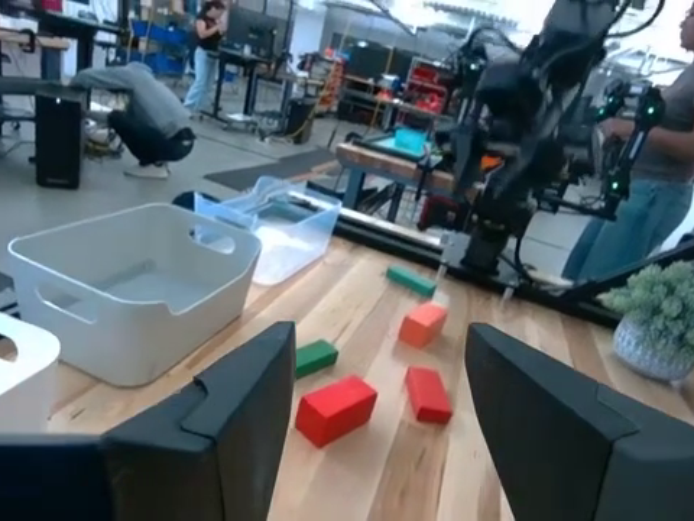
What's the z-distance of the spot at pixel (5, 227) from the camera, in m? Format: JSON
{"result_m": 2.555}

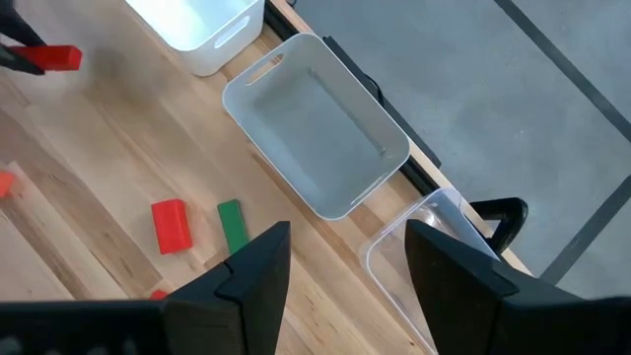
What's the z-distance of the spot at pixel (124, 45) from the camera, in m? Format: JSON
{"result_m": 0.430}

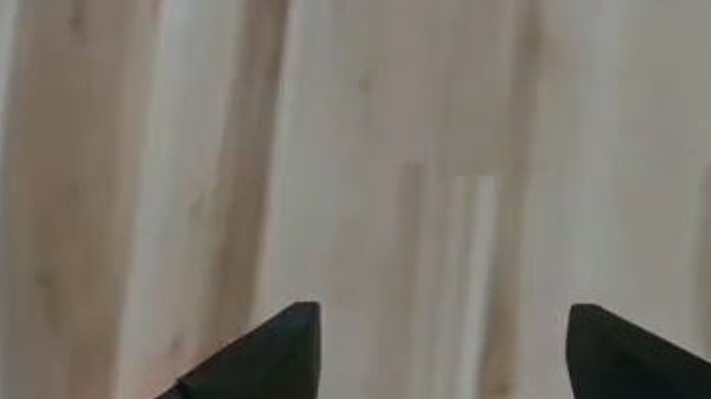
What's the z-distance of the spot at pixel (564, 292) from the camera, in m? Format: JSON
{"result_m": 0.254}

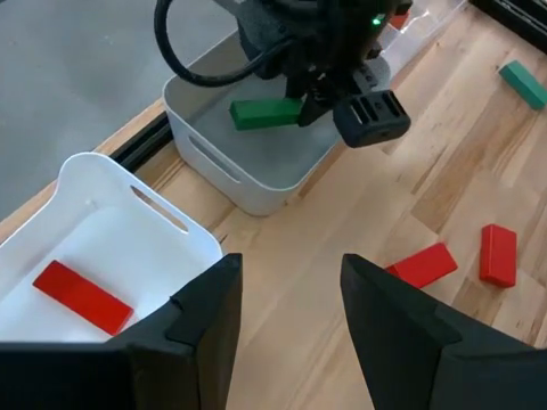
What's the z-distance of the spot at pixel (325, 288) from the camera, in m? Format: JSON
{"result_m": 0.337}

